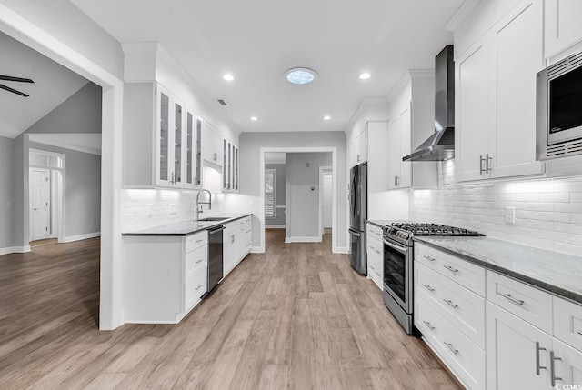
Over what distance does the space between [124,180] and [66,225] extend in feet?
20.5

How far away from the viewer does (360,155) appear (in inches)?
186

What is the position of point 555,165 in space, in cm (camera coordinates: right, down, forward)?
(133, -15, 141)

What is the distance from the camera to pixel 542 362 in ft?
3.76

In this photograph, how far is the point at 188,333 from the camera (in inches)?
98.8

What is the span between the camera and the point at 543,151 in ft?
4.75

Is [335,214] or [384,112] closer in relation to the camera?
[384,112]

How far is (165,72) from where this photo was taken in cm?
296

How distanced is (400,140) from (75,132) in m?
5.01

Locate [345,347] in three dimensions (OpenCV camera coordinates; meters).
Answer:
(0.44, 1.24, 2.26)

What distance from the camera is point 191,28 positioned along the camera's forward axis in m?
2.49

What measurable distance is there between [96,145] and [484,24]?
847cm

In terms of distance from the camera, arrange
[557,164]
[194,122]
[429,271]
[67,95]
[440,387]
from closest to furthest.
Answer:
[557,164] < [440,387] < [429,271] < [194,122] < [67,95]

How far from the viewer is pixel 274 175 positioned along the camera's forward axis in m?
10.7

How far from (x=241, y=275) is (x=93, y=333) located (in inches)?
84.1

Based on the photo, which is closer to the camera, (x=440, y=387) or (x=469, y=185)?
(x=440, y=387)

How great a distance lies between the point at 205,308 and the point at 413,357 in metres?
2.10

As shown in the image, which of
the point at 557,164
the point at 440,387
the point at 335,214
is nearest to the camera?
the point at 557,164

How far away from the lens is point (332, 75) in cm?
343

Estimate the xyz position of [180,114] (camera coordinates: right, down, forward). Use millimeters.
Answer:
(-1308, -958, 3299)

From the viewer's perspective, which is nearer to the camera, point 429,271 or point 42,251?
point 429,271

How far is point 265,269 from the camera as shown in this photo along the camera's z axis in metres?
4.75

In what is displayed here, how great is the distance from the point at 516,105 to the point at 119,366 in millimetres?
3167
